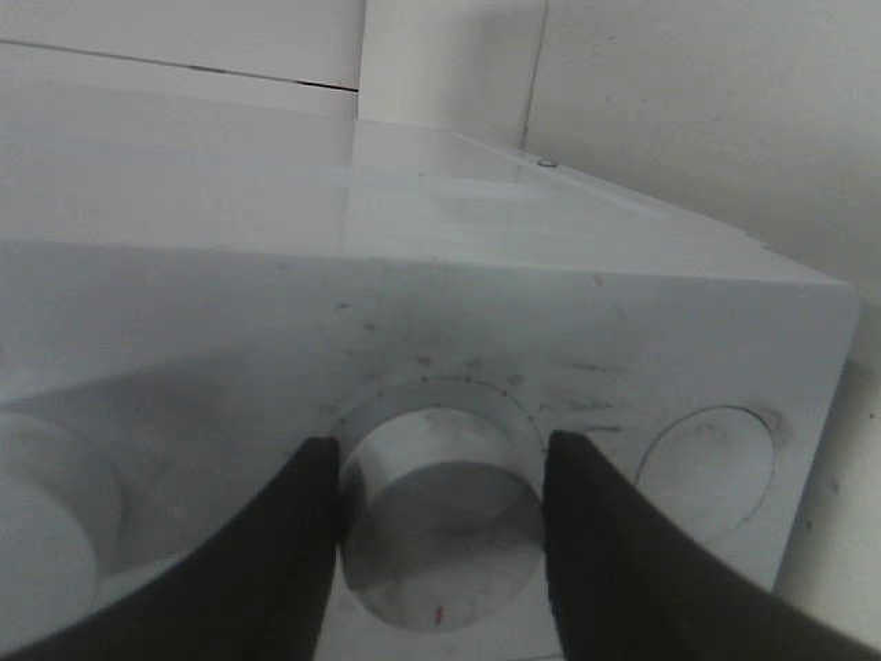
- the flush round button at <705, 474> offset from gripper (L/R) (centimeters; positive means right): 5.9
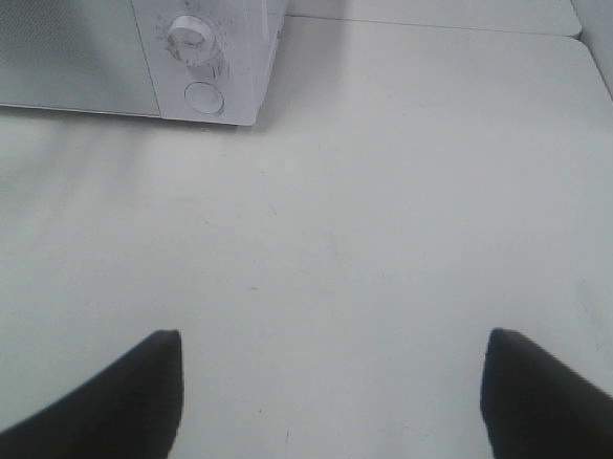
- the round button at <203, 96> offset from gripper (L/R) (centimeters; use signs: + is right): -11.5
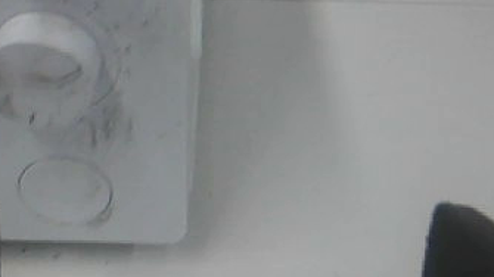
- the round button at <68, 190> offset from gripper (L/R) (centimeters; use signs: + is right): -5.3
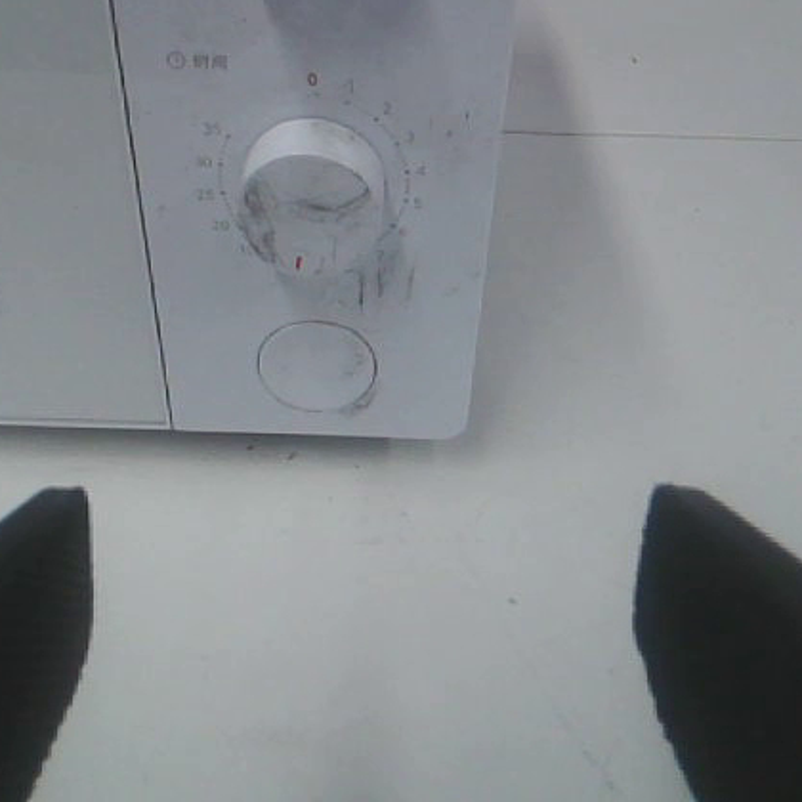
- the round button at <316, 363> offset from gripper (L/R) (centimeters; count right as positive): -1.2
